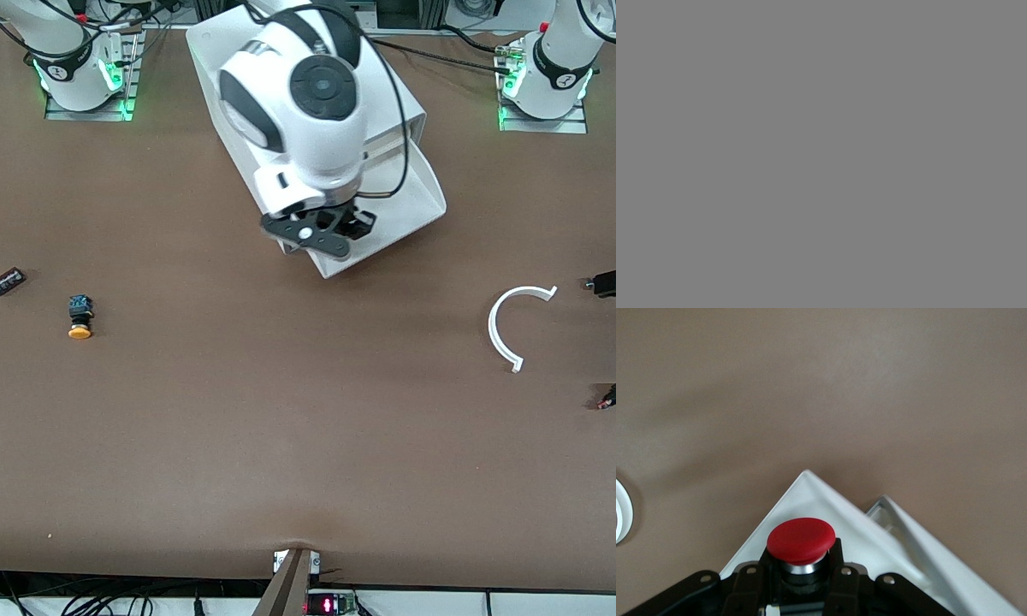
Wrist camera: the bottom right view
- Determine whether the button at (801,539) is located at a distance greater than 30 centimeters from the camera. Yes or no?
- no
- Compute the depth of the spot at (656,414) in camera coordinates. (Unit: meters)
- 0.388 meters
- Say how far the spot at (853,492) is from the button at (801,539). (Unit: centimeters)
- 27.3 centimeters
